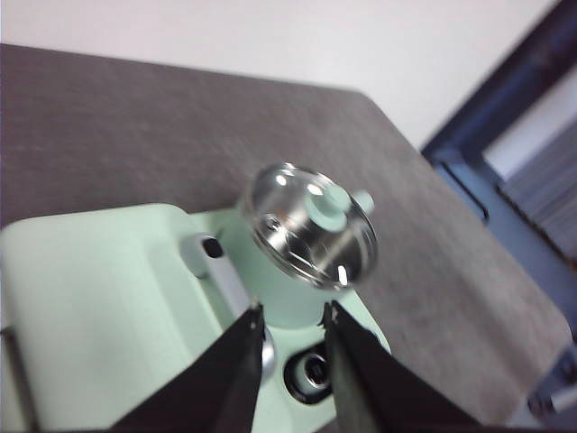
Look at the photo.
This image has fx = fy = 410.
The spot at pixel (207, 372) lies at roughly 8.3 cm from the camera.
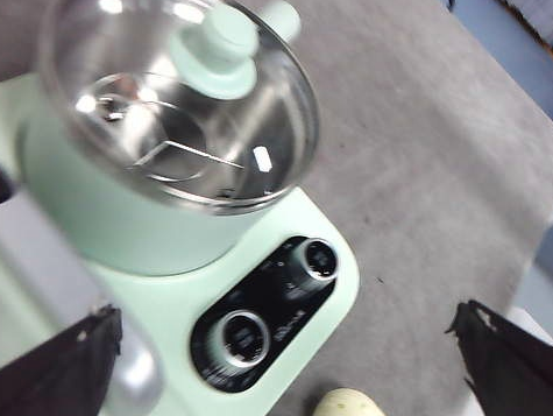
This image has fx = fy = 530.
The spot at pixel (503, 331) lies at roughly 10.2 cm from the camera.
